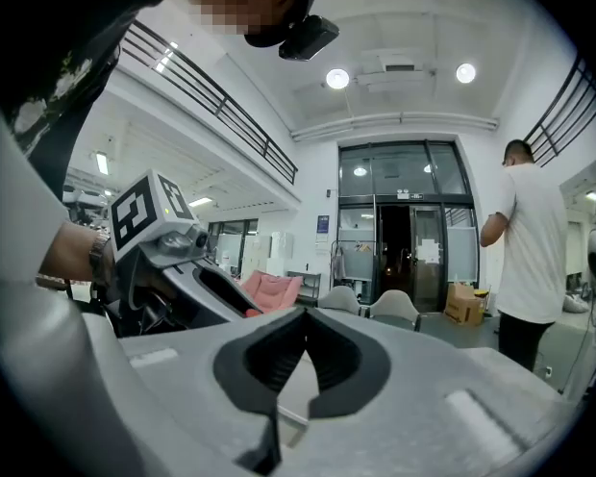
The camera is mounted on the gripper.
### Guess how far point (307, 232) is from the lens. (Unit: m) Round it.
Around 3.83 m.

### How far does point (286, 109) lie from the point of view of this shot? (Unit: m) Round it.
Looks like 3.69 m.

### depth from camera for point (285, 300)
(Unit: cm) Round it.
Depth: 137 cm.

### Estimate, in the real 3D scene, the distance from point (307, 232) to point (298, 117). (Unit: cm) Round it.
approx 405 cm

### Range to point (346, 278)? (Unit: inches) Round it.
135 in from the camera.

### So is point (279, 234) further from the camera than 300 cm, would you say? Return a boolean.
True

